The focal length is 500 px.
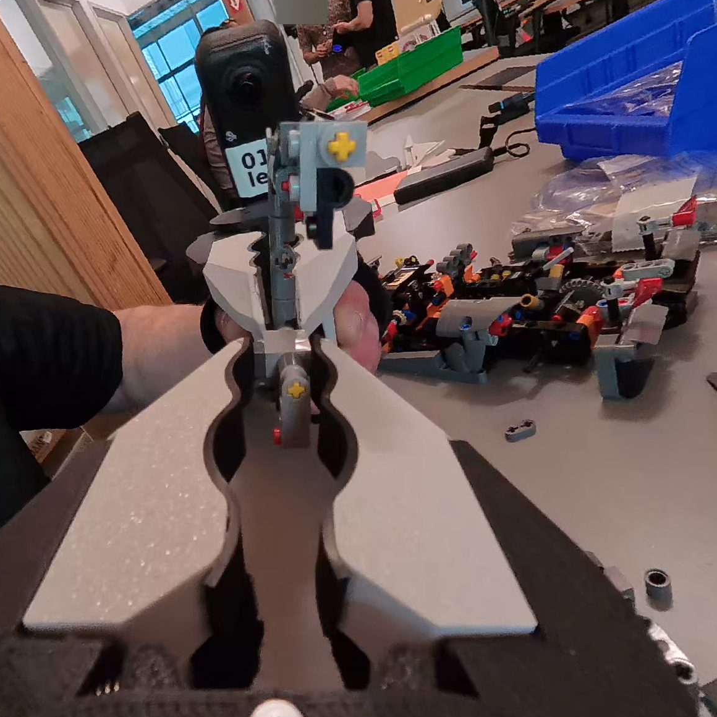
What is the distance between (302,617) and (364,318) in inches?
5.51

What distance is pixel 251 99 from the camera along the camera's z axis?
0.252 metres

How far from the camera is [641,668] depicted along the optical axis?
63mm

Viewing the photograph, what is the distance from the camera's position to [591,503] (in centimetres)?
22.6

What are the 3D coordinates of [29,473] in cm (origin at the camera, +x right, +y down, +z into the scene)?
(-24.5, 8.5, 33.1)

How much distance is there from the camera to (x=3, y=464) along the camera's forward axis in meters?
0.308

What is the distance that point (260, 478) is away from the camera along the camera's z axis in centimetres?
31.7

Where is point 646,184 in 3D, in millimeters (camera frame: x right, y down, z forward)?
(198, -121, 400)

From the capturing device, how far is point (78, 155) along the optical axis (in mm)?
670

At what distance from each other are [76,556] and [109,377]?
0.421 metres

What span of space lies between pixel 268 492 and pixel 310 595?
8.6 cm

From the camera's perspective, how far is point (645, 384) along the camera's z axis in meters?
0.274

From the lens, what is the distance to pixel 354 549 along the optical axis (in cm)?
7.2

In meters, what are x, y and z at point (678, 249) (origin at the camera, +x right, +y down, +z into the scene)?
(0.169, -0.057, 0.307)

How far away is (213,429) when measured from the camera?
92mm
